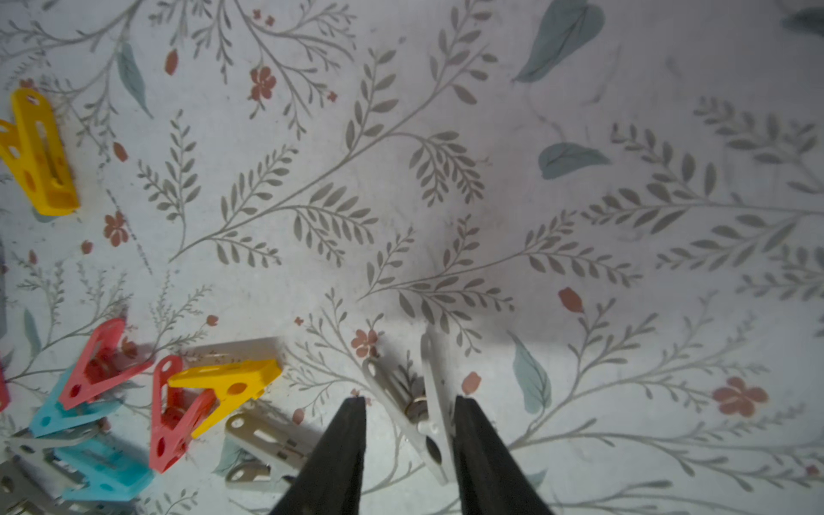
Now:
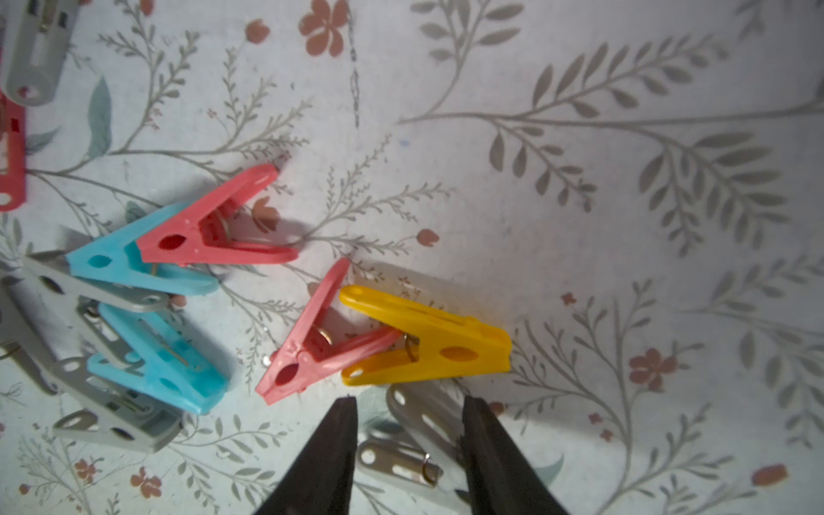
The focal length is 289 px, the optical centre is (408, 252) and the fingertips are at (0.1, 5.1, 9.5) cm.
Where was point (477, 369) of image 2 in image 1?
[252, 394]
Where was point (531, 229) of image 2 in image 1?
[259, 289]
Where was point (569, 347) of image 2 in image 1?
[315, 351]
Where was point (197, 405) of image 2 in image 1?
[125, 494]
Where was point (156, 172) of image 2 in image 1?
[67, 349]
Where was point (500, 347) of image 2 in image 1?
[258, 374]
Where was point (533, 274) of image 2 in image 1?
[273, 315]
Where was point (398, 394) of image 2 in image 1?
[238, 420]
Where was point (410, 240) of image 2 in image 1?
[204, 326]
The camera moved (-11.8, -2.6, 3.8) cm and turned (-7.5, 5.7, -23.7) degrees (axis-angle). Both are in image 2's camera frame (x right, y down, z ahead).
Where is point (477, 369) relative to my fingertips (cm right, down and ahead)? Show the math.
In image 1: (252, 394)
Lens distortion: small
Corrected for the turn = (252, 394) rotated by (7.5, -5.7, 23.7) degrees = (182, 278)
Shift in x = 182 - 477 = -295 px
Pixels from centre = 182 - 408 = -226 px
Depth = (focal length · move right - pixels from centre · move ahead) / shift = (289 · (-11.8) - (-226) · 3.8) / (-295) = (-3410.2 - (-858.8)) / (-295) = -2551.4 / (-295) = 8.6 cm
Right of the camera ≈ 2.1 cm
Down from the camera ≈ 3.3 cm
Offset = (right, down, depth) - fingertips = (2.1, 3.3, 8.6) - (0.1, 5.1, 9.5) = (2.0, -1.8, -0.9) cm
If I closed now, would that point be between the fingertips? no
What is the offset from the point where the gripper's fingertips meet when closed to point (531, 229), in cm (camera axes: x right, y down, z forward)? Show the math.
In image 1: (259, 289)
Lens distortion: small
Corrected for the turn = (259, 289) rotated by (7.5, -5.7, 23.7) degrees = (226, 180)
Shift in x = 226 - 531 = -305 px
Pixels from centre = 226 - 408 = -182 px
Depth = (focal length · move right - pixels from centre · move ahead) / shift = (289 · (-11.8) - (-182) · 3.8) / (-305) = (-3410.2 - (-691.6)) / (-305) = -2718.6 / (-305) = 8.9 cm
Right of the camera = (x - centre x) · depth / focal length = (531 - 408) · 8.9 / 289 = 3.8 cm
Down from the camera = (y - centre y) · depth / focal length = (229 - 252) · 8.9 / 289 = -0.7 cm
Offset = (right, down, depth) - fingertips = (3.8, -0.7, 8.9) - (0.1, 5.1, 9.5) = (3.7, -5.8, -0.6) cm
If I closed now, would that point be between the fingertips? no
